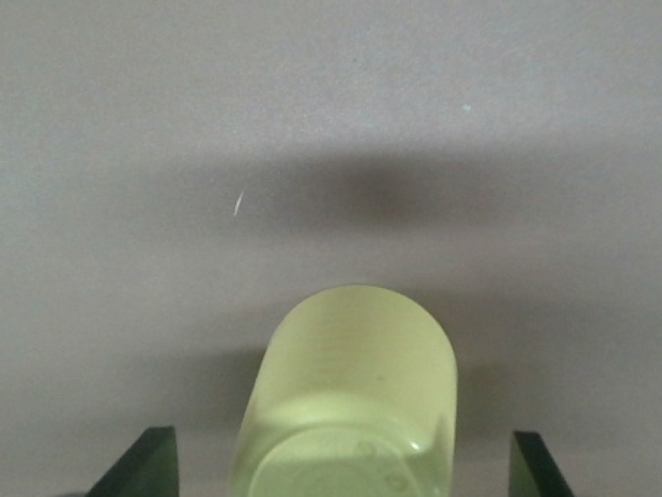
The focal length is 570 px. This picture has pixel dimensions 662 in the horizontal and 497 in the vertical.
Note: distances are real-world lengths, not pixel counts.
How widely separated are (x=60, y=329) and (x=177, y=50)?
119 millimetres

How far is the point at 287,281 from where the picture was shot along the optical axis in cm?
22.1

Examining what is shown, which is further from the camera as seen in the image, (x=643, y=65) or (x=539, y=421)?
(x=539, y=421)

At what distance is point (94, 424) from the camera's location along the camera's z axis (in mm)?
240

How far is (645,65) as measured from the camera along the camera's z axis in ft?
0.634

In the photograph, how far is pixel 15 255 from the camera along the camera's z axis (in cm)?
23.2

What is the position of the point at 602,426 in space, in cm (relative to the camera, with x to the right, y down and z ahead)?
(10.8, 7.1, 21.5)

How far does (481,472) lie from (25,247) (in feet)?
0.659

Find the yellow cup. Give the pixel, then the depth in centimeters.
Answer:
(348, 434), 13.5 centimeters

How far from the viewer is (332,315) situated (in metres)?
0.186

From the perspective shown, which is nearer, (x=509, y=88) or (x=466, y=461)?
(x=509, y=88)

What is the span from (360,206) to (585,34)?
103 mm

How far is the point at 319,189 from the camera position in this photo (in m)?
0.214

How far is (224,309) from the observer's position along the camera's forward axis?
0.741 ft

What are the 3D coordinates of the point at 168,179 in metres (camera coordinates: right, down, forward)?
(-0.061, -0.026, 0.220)

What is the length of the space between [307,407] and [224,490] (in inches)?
4.74

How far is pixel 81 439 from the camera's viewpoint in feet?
0.792
